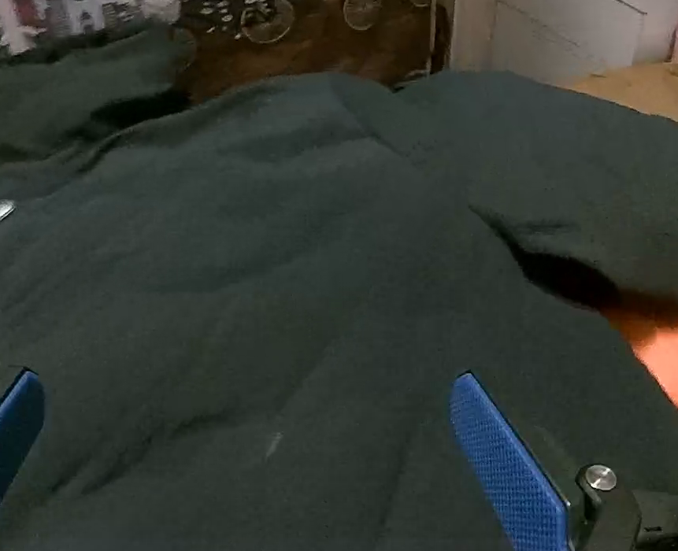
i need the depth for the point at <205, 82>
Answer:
Estimated at 69.5 centimeters.
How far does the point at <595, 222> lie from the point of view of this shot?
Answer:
It's about 21.7 centimeters away.
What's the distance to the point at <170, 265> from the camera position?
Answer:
20.8 centimeters from the camera.
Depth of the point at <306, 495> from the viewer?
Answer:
15.4 centimeters or so.
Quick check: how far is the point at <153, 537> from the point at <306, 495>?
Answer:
About 5.4 centimeters.
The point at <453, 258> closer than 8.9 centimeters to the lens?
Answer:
No.
